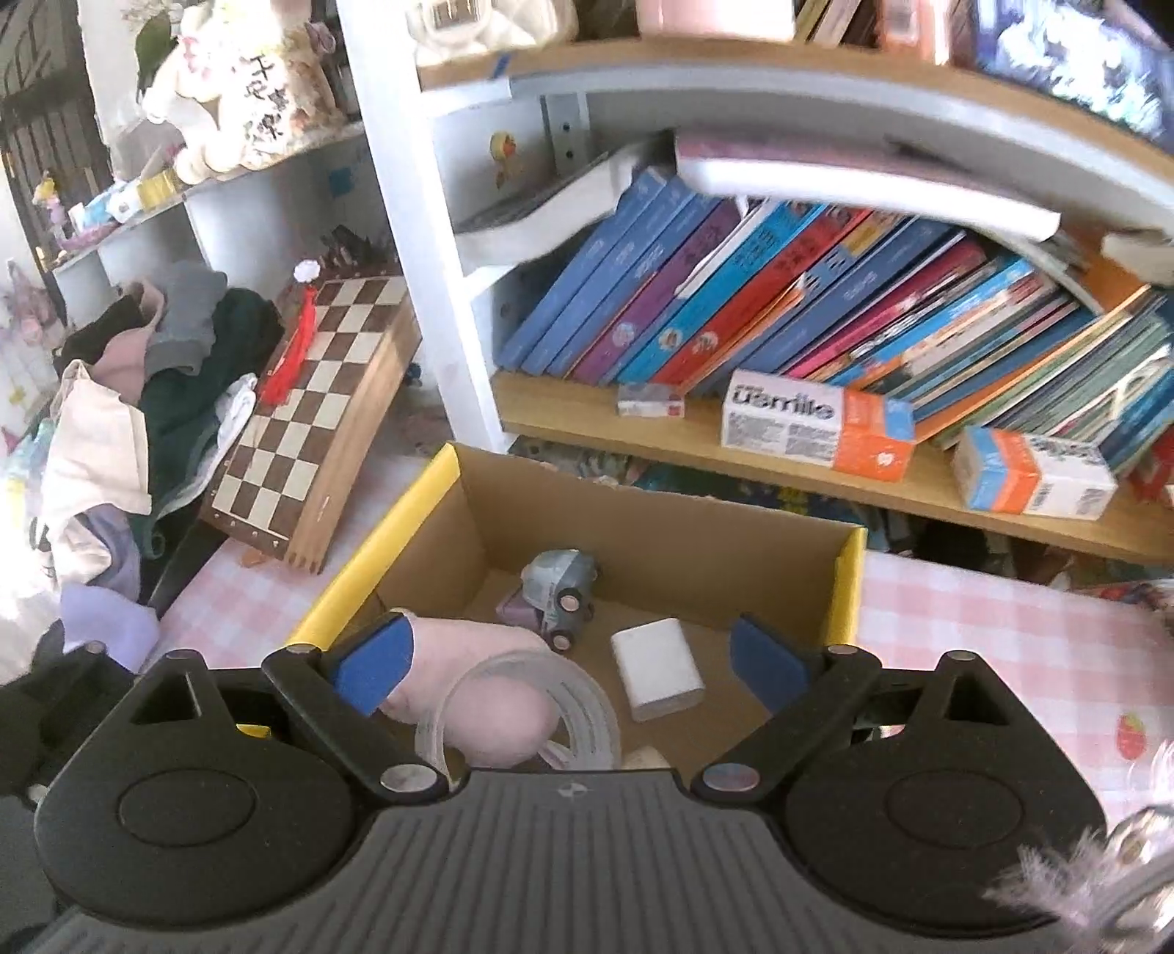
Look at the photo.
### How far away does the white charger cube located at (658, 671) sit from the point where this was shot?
That's 29.7 centimetres.

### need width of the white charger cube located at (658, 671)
About 4.2 centimetres, judging by the image.

